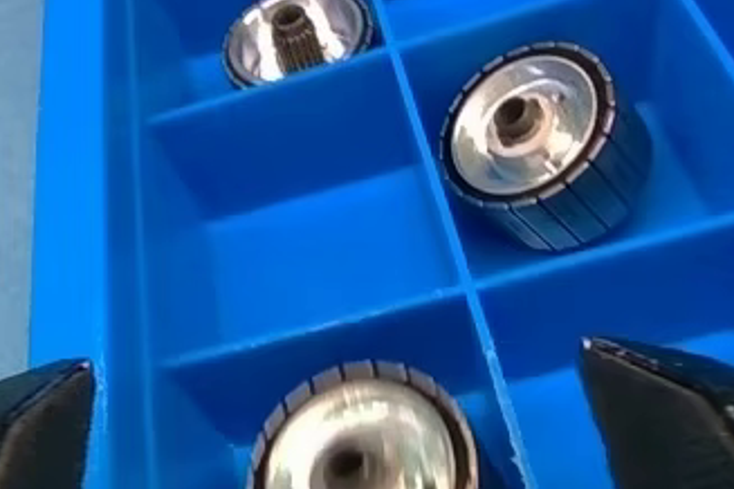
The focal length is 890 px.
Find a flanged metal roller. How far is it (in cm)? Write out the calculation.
Pixel: (364, 481)
Opposite edges: (248, 485), (479, 485)
Span in the image = 479 - 248 = 231 px
Real span ≈ 3.6 cm
Distance = focal length × real span / span in the image = 890 × 3.6 / 231 = 13.9 cm
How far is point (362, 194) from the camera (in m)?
0.196
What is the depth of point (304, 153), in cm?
18.8
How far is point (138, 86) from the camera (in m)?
0.184
